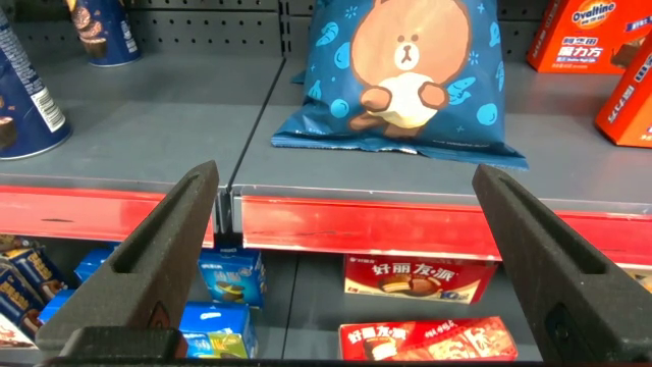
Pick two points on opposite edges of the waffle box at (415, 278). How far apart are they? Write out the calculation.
Actual size ≈ 25.2 cm
Edges: (345, 275), (488, 282)
Size in pixels = √((488 - 345)² + (282 - 275)²) = 143 px
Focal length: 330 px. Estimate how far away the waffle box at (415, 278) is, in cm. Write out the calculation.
Depth = focal length · actual size / size in pixels = 330 · 25.2 / 143 = 58.2 cm
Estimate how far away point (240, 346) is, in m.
0.443
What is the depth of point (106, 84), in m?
0.399
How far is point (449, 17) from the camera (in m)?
0.241
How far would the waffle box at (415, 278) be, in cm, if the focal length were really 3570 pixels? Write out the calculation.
Depth = focal length · actual size / size in pixels = 3570 · 25.2 / 143 = 629.1 cm
